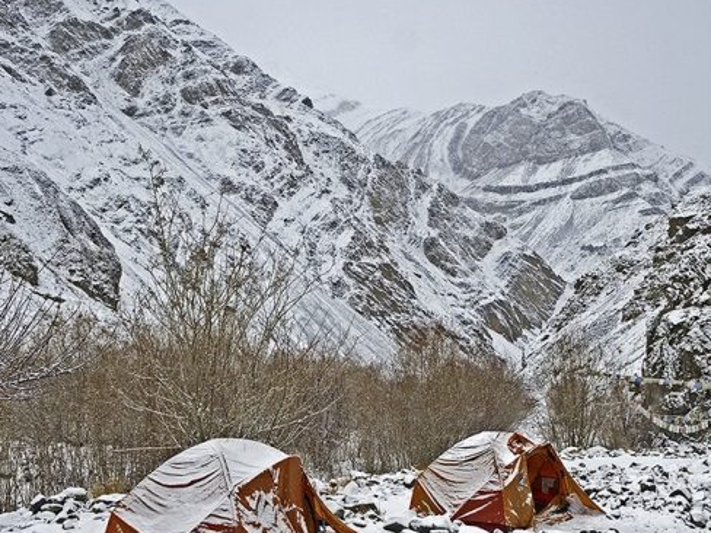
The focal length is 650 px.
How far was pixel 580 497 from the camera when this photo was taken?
12218 millimetres

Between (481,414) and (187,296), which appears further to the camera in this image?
(481,414)

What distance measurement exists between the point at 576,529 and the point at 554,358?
87.7ft

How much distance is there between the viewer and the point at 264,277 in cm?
1339

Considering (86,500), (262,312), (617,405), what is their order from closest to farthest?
(86,500) → (262,312) → (617,405)

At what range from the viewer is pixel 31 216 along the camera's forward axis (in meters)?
48.3

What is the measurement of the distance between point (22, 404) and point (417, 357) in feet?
47.2

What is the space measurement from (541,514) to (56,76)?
83752mm

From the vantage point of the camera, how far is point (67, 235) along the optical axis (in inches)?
1936

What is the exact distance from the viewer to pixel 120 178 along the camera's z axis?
2794 inches

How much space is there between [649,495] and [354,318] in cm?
6436

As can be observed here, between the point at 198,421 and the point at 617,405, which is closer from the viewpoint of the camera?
the point at 198,421

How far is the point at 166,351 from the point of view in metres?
12.9

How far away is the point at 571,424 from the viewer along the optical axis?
26.4 m

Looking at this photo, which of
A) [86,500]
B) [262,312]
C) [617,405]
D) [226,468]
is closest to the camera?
[226,468]

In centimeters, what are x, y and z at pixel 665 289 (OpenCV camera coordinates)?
(2233, 163, 4529)

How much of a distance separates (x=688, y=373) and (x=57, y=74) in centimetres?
7837

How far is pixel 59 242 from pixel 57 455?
35.2 meters

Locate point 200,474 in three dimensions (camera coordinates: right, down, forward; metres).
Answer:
(-1.99, 2.70, 8.73)

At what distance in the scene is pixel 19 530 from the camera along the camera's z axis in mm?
8718

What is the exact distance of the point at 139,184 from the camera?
2833 inches

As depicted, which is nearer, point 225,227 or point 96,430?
point 225,227

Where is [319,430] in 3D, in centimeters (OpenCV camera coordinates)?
(-114, 545, 2196)
